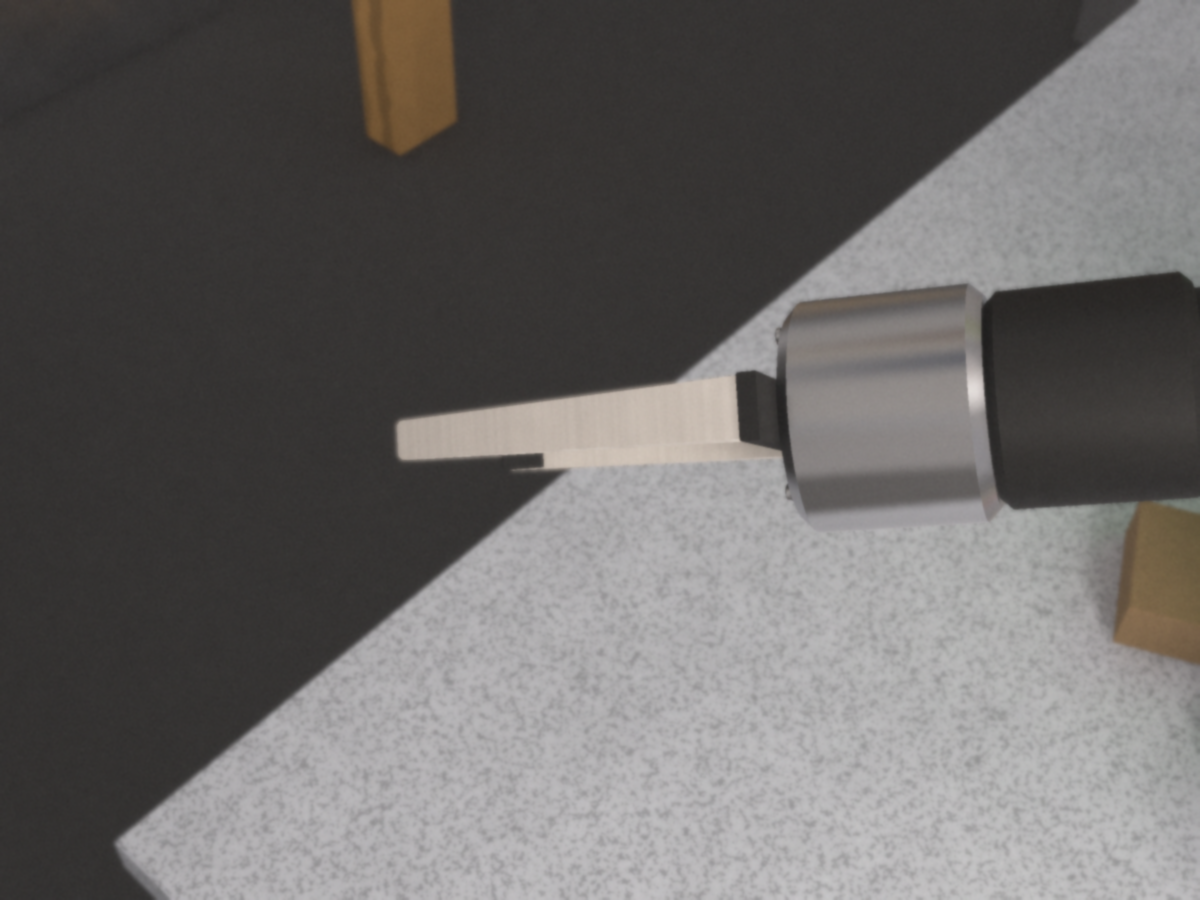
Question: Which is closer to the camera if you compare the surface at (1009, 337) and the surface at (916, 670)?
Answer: the surface at (1009, 337)

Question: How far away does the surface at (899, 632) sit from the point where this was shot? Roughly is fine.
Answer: 832 mm

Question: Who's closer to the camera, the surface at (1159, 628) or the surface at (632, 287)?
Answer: the surface at (1159, 628)

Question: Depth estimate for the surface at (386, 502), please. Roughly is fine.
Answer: 1820 mm

